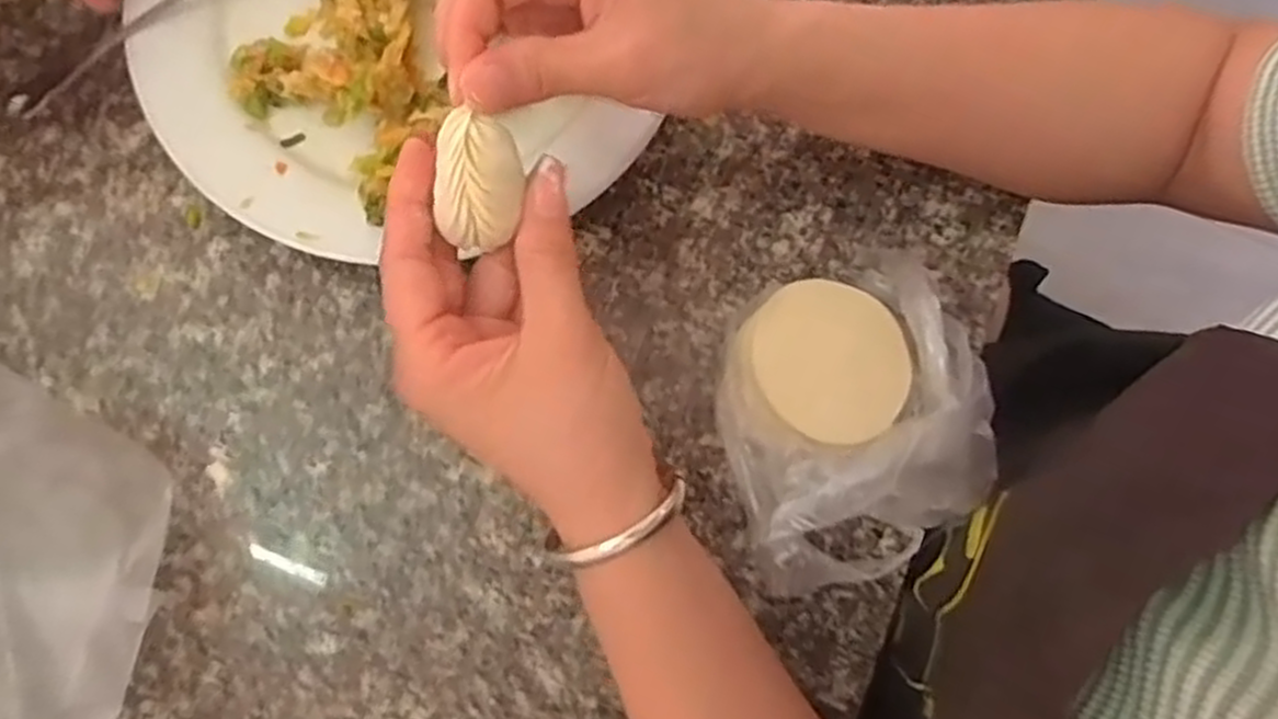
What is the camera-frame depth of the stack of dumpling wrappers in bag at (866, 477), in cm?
34.7
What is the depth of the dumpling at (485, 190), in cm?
27.6
